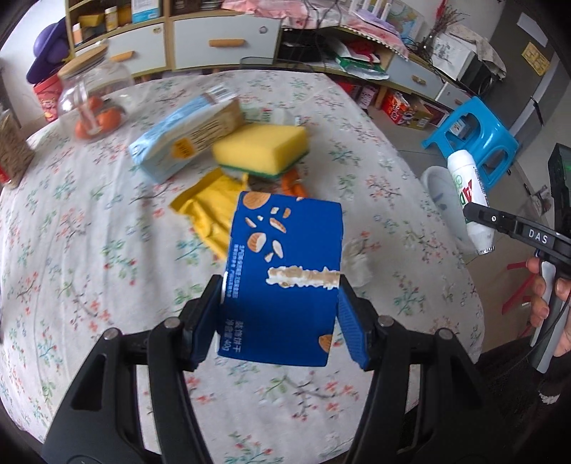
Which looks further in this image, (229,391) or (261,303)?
(229,391)

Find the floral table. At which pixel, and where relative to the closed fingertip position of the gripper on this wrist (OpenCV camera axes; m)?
[89, 232], offset (-0.193, -0.027, 0.034)

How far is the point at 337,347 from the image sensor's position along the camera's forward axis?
161 millimetres

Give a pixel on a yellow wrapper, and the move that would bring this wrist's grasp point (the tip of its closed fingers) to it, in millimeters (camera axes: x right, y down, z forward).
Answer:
(211,203), offset (-61, -54, 66)

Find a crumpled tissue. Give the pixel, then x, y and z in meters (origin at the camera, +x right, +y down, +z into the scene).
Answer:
[357,261], at (0.072, 0.033, 0.186)

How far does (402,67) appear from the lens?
0.730 meters

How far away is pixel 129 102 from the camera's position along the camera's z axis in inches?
10.41

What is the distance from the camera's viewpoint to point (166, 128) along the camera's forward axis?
0.557ft

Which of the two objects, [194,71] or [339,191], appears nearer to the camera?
[339,191]

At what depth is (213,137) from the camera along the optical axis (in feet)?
0.694

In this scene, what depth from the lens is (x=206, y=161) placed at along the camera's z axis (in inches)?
9.29

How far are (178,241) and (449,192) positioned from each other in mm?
522

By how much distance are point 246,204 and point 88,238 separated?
184mm

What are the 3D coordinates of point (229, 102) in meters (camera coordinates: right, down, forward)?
(-0.046, -0.117, 0.185)

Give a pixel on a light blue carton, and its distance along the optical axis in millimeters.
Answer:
[186, 139], 191 millimeters

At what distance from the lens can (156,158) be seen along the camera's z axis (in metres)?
0.180

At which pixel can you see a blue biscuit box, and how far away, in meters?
(286,271), 0.105 meters

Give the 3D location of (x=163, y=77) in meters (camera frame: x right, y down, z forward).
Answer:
(-0.430, -0.555, 0.612)

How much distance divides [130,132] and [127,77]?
95 mm

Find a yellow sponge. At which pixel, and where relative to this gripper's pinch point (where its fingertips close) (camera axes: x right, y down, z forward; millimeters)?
(264, 146), offset (-11, -101, 49)

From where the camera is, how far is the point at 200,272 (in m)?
0.176

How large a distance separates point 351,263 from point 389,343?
125mm

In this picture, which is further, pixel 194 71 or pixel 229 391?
pixel 194 71
